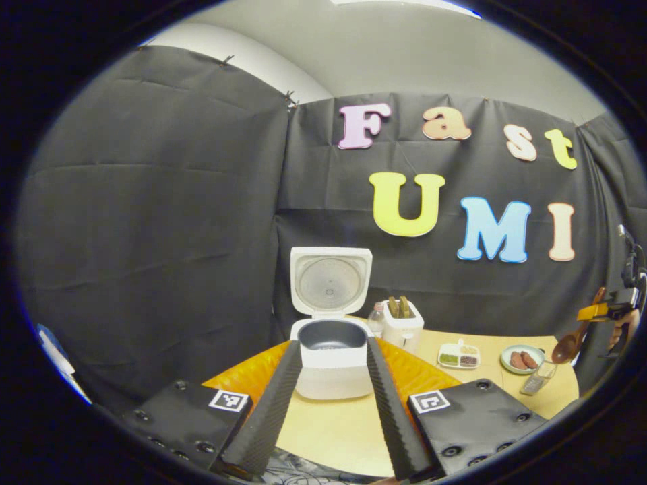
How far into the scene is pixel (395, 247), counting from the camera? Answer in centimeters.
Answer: That's 103.4 cm.
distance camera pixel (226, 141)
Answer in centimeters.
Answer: Its depth is about 90.6 cm.
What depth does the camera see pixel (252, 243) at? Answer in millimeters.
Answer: 1124 mm, roughly.
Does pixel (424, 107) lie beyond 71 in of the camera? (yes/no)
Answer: no
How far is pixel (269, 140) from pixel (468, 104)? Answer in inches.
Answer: ~48.6 in
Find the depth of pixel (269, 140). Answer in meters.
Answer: I'd estimate 1.174 m.
